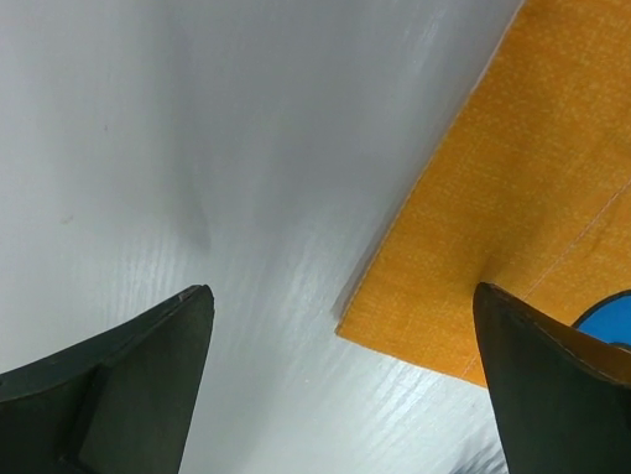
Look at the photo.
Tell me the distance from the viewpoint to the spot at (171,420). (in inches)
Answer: 4.6 in or so.
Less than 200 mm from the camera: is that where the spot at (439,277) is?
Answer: yes
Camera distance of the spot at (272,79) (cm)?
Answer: I'd estimate 12.2 cm.
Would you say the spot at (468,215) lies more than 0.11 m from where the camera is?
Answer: yes
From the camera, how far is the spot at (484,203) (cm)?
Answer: Maybe 12.9 cm.
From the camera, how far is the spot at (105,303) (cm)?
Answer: 18.7 cm, roughly.
